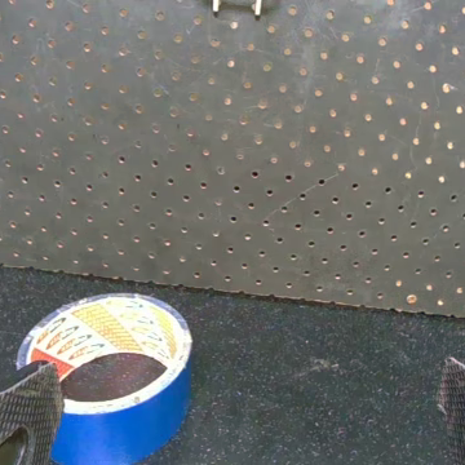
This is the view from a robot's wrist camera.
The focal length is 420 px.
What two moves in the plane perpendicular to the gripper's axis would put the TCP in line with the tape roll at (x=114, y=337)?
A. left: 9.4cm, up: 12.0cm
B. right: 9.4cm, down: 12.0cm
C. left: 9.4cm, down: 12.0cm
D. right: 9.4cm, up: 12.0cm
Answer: C
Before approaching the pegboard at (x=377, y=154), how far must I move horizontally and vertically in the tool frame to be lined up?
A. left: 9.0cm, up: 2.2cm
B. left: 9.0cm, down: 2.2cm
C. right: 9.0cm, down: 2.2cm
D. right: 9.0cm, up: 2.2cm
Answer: C
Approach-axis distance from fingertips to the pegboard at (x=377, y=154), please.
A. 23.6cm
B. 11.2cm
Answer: A
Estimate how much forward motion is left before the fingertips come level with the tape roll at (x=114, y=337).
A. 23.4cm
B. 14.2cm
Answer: B
